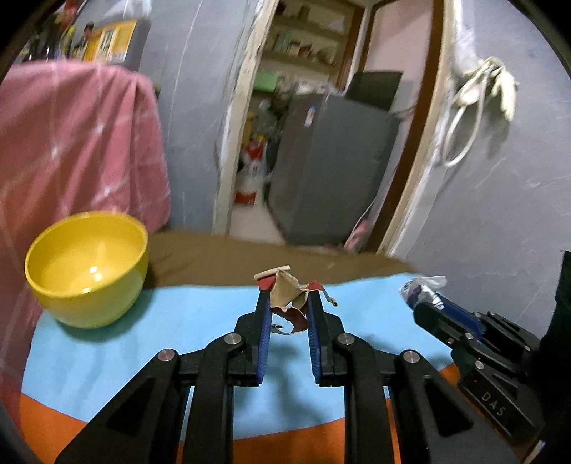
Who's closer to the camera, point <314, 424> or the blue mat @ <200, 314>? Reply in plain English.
Looking at point <314, 424> and the blue mat @ <200, 314>, what sits nearer the lens is point <314, 424>.
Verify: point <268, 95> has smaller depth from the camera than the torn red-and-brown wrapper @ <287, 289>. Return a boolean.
False
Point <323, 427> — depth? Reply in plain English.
The estimated depth of point <323, 427> from the camera is 123 mm.
